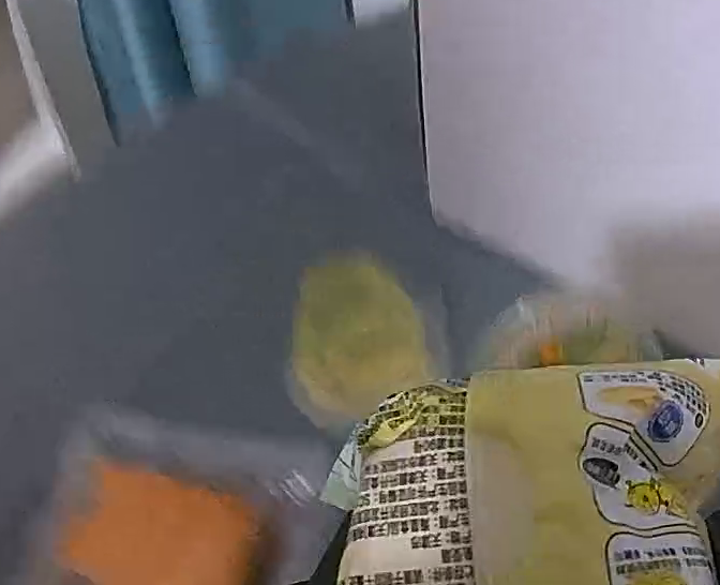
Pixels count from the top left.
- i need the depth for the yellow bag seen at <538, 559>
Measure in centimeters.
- 8.3 cm.
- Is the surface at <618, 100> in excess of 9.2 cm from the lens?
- Yes.
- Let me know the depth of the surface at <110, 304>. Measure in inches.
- 8.7 in.
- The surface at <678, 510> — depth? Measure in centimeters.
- 8.6 cm.
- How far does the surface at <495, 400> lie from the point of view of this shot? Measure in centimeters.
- 10.1 cm.
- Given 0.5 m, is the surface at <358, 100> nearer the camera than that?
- Yes.
